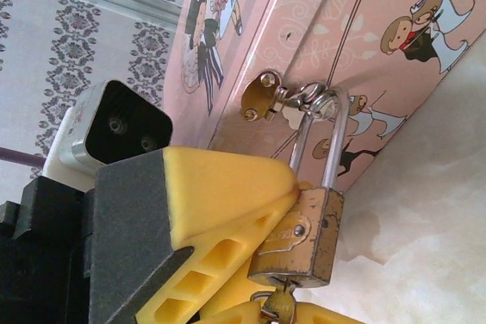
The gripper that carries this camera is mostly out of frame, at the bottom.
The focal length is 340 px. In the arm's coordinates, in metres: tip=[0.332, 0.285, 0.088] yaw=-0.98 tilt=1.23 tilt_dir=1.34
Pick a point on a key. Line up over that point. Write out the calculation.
Key: at (277, 314)
Spot straight below the gripper: (458, 312)
Offset right in the picture: about 0.003 m
Offset up in the picture: about 0.001 m
Picture right, in the arm's axes = (cos(yaw), sin(yaw)) = (cos(-0.98), sin(-0.98)) = (0.557, -0.830)
Picture up, in the arm's axes = (-sin(yaw), cos(yaw)) = (0.830, 0.557)
Move = offset right * picture right + offset up * picture up = 0.003 * (0.557, -0.830) + 0.001 * (0.830, 0.557) = (0.003, -0.002) m
New position = tip + move = (0.332, 0.285) + (0.003, -0.002) = (0.335, 0.283) m
Distance to move = sqrt(0.003^2 + (-0.002)^2) = 0.004 m
Lined up already (within 0.02 m)? 0.004 < 0.02, so yes
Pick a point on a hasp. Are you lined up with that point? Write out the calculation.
Hasp: at (277, 92)
Spot straight below the gripper: (458, 312)
Offset right in the picture: about -0.006 m
Offset up in the picture: about 0.077 m
Picture right, in the arm's axes = (cos(yaw), sin(yaw)) = (cos(-0.98), sin(-0.98)) = (0.557, -0.830)
Picture up, in the arm's axes = (-sin(yaw), cos(yaw)) = (0.830, 0.557)
Move = offset right * picture right + offset up * picture up = -0.006 * (0.557, -0.830) + 0.077 * (0.830, 0.557) = (0.061, 0.048) m
New position = tip + move = (0.332, 0.285) + (0.061, 0.048) = (0.393, 0.333) m
Distance to move = sqrt(0.061^2 + 0.048^2) = 0.078 m
Lined up (within 0.02 m)? 0.078 >= 0.02, so no
